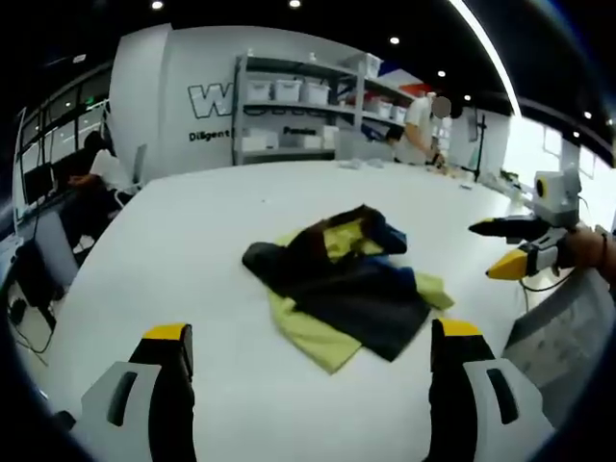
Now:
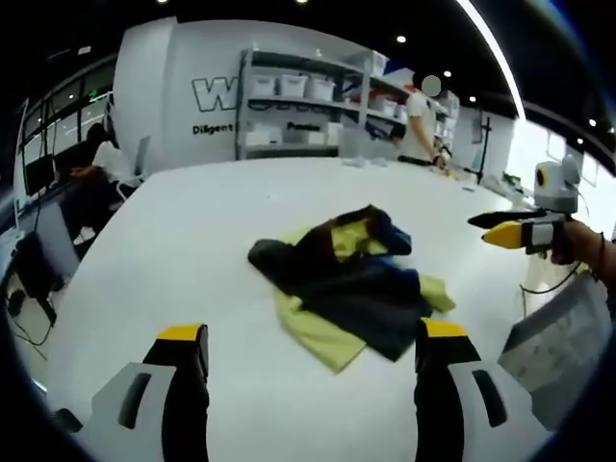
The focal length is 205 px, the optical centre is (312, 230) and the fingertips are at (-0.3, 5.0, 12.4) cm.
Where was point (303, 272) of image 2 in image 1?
[295, 273]
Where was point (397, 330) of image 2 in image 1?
[393, 330]
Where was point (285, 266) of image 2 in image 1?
[276, 267]
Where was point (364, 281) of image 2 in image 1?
[358, 281]
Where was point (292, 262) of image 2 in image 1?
[283, 263]
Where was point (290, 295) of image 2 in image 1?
[283, 296]
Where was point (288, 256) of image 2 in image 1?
[279, 258]
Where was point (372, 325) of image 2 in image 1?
[368, 325]
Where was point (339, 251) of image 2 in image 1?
[332, 252]
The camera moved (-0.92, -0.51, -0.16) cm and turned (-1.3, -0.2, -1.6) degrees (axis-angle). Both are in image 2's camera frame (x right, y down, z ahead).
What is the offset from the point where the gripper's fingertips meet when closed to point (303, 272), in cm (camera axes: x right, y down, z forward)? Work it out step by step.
Same point in image 1: (295, 273)
Lens distortion: small
With the camera's turn undone = (295, 273) rotated by (1.3, 0.2, 1.6) degrees = (295, 268)
Shift in x = 295 - 303 = -8 px, too small to triangulate
Estimated depth ≈ 25.3 cm
Right of the camera = (x - centre x) × depth / focal length = (303 - 312) × 25.3 / 205 = -1.1 cm
Down from the camera = (y - centre y) × depth / focal length = (272 - 230) × 25.3 / 205 = 5.2 cm
From the fingertips = (right, down, depth) - fingertips = (-1.1, 5.2, 25.3) - (-0.3, 5.0, 12.4) = (-0.8, 0.2, 12.9) cm
Is that point where the fingertips would close? no
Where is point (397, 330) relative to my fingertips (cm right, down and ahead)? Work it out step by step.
Same point in image 1: (393, 330)
Lens distortion: too large to triangulate
Estimated depth ≈ 19.4 cm
Right of the camera ≈ 9.4 cm
Down from the camera ≈ 11.1 cm
From the fingertips = (right, down, depth) - fingertips = (9.4, 11.1, 19.4) - (-0.3, 5.0, 12.4) = (9.7, 6.1, 7.0) cm
Is that point where the fingertips would close? no
